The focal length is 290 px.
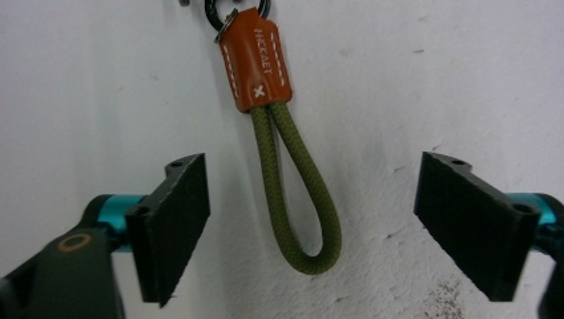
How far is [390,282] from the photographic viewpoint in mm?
120

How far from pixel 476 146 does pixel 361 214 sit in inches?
2.31

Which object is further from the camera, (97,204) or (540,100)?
(540,100)

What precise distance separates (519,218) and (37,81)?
0.550 feet

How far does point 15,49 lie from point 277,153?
0.383 feet

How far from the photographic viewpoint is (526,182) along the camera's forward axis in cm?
12.4

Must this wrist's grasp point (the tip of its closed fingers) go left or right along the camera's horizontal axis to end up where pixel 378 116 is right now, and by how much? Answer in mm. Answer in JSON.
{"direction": "right", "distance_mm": 32}

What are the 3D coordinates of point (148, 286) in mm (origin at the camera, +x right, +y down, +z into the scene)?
(-30, 29, 64)

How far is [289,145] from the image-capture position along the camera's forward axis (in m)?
0.11

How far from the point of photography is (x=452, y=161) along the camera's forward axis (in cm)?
8.4

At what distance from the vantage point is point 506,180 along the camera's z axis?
0.12 metres

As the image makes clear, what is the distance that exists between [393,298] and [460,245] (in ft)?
0.18

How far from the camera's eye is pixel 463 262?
0.08 meters

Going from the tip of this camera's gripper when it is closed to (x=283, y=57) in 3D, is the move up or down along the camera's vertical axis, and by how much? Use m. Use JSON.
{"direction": "up", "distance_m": 0.050}

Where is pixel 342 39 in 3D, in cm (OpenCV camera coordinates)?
(2.6, -5.2, 12.4)

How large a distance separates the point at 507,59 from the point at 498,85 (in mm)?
13

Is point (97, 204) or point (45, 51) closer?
point (97, 204)

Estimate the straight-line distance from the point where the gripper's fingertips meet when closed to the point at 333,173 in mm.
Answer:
16

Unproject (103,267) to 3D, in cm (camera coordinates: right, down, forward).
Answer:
(-3.2, 1.9, 5.1)

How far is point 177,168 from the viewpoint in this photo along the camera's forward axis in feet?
0.27

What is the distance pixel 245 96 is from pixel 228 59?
1.7cm

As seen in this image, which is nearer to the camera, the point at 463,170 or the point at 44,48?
the point at 463,170

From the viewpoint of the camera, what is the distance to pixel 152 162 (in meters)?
0.12

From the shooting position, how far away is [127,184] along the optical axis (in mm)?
118

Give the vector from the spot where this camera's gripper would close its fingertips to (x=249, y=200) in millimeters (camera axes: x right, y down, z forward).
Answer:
(-22, 10, 7)
